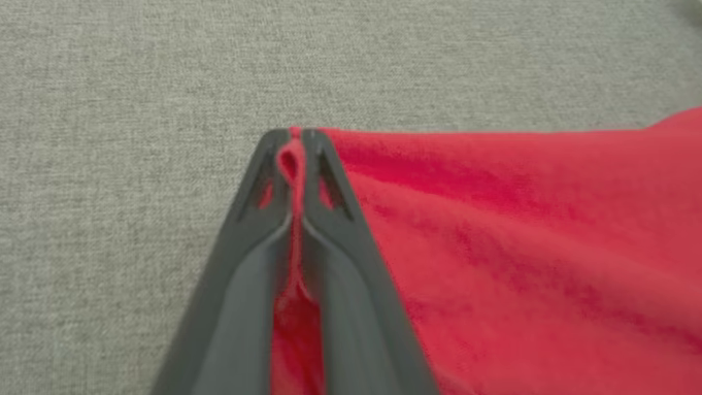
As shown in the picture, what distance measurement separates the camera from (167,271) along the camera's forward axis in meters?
0.130

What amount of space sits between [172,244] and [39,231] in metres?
0.036

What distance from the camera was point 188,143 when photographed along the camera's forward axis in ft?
0.492

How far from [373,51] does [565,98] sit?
0.077 meters

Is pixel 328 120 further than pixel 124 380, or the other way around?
pixel 328 120

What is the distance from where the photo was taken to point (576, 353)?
13.6 cm

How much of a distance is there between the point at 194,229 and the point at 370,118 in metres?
0.072

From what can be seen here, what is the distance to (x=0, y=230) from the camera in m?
0.123

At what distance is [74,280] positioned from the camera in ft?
0.403

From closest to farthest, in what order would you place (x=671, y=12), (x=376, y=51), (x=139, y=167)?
(x=139, y=167) < (x=376, y=51) < (x=671, y=12)

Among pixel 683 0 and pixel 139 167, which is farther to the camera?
pixel 683 0

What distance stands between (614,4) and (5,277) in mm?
282

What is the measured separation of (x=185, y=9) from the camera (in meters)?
0.180

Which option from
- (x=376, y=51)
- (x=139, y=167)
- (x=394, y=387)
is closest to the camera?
(x=394, y=387)

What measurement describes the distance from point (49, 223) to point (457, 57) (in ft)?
0.518

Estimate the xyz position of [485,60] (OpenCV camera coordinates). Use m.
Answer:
(0.054, -0.056, 0.206)

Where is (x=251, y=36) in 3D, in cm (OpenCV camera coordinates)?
(-3.7, -6.1, 18.1)

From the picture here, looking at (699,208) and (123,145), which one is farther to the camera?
(699,208)

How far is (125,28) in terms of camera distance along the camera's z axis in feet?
0.549

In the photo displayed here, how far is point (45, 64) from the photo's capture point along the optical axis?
0.496 ft

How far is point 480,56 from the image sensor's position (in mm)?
206

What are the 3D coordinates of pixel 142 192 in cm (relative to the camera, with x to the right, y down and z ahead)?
(-5.9, -0.1, 13.9)

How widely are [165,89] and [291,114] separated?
0.043 meters
